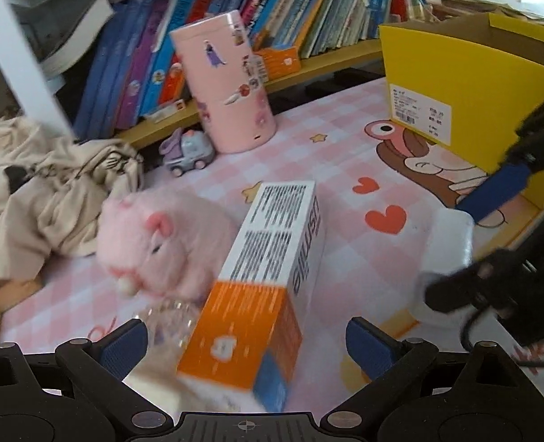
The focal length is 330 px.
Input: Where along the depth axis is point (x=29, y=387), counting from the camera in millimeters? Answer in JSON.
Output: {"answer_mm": 56}
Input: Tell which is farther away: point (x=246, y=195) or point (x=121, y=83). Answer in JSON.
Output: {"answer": "point (x=121, y=83)"}
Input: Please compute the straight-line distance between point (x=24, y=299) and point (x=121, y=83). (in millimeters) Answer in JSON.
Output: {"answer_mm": 325}
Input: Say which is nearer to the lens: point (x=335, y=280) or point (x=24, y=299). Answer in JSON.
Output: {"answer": "point (x=335, y=280)"}
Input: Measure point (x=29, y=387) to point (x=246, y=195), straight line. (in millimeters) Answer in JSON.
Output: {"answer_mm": 280}
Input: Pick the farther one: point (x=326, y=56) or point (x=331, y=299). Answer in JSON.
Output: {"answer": "point (x=326, y=56)"}
